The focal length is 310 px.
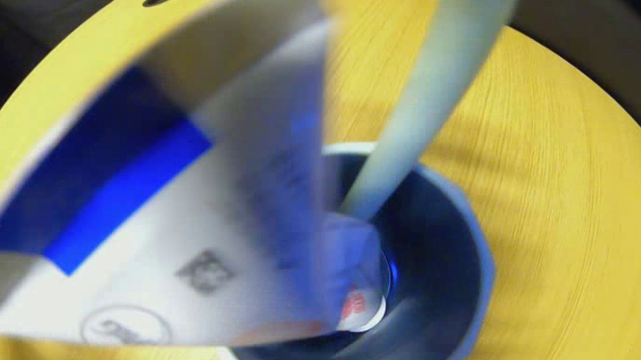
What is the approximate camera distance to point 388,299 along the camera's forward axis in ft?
0.481

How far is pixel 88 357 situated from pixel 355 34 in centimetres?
39.1

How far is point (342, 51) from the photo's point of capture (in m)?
0.229

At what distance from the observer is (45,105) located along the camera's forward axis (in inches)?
10.52

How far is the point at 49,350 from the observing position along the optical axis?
0.146 m

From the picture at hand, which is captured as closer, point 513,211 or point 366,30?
point 513,211

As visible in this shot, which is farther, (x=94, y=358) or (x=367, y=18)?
(x=367, y=18)

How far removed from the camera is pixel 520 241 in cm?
16.9

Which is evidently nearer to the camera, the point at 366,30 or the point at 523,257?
the point at 523,257

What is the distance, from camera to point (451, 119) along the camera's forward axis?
203 millimetres

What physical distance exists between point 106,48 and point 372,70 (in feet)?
1.111

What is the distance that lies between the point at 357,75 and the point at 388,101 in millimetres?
34

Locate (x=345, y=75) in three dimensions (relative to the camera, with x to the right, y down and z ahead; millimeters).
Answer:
(21, -92, 218)

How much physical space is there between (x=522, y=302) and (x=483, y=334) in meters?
0.038

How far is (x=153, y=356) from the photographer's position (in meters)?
0.149

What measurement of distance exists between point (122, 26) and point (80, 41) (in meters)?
0.098

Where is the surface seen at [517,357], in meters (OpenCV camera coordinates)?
(0.142, 0.123, 0.137)

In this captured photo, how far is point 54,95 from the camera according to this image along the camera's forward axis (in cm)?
27.1

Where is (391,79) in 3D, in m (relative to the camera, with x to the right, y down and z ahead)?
(0.056, -0.089, 0.217)

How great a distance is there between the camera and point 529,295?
0.154 m

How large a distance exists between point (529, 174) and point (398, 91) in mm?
120
